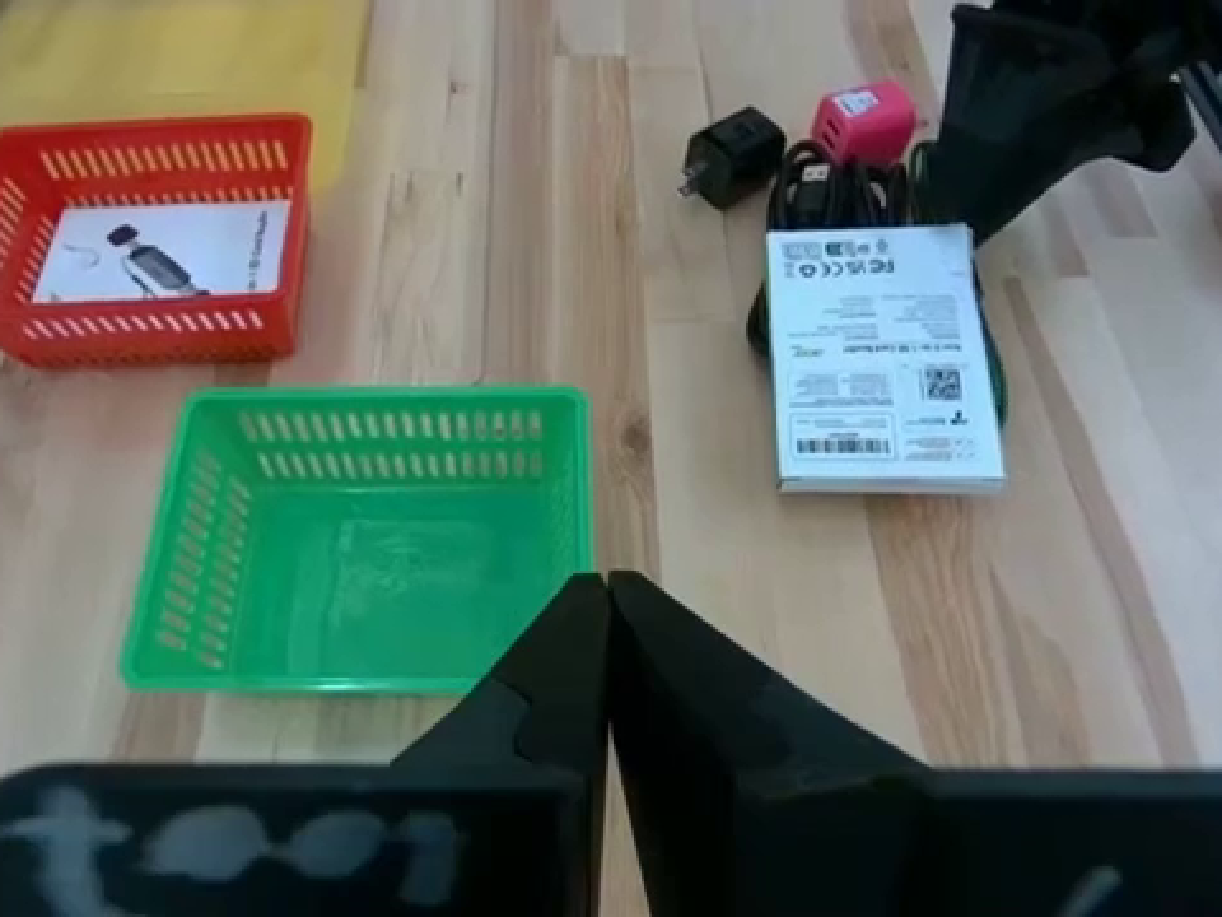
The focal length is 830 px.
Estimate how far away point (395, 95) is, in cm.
47.8
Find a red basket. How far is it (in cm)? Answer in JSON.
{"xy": [202, 161], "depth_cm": 39.0}
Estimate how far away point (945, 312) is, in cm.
34.0
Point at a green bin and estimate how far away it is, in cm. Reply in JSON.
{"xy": [375, 523], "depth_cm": 34.4}
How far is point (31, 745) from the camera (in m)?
0.305
